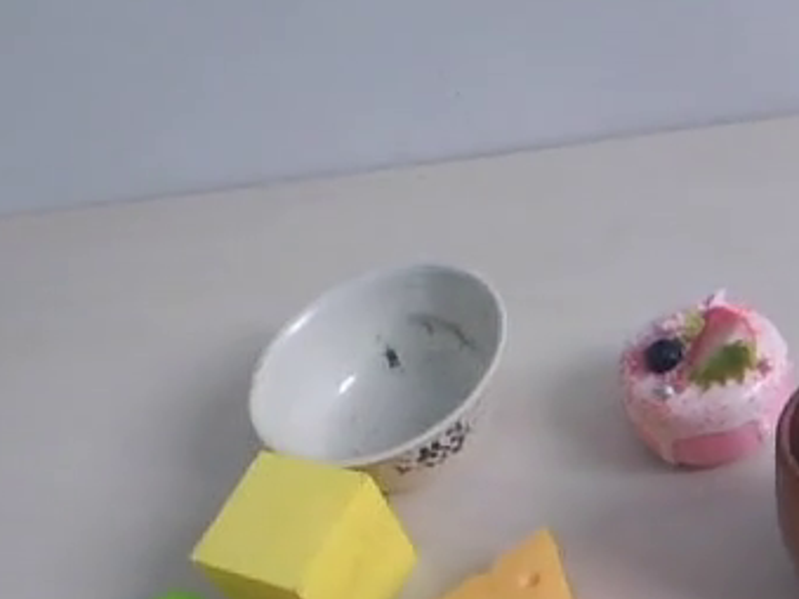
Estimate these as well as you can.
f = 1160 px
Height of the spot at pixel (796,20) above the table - 0.05 m
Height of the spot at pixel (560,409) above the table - 0.00 m
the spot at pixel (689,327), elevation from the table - 0.05 m
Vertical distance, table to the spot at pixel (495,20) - 0.08 m
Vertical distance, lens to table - 0.39 m
